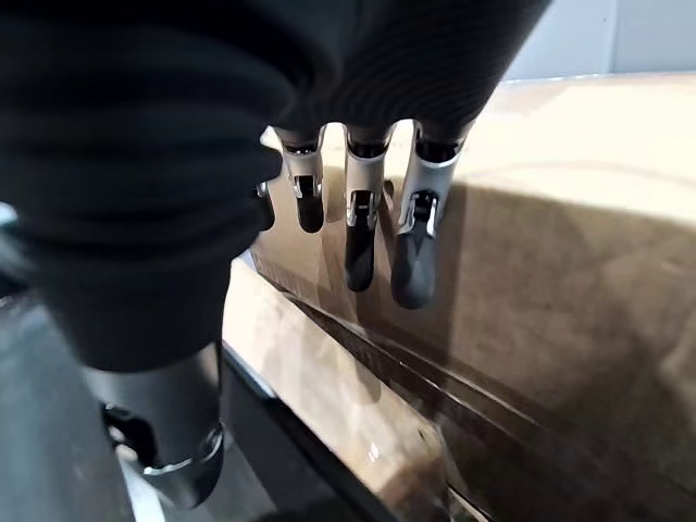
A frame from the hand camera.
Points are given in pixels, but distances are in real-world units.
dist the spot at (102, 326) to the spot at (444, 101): 79 mm
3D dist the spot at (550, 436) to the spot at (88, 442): 185 mm
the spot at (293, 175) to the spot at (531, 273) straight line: 92 mm
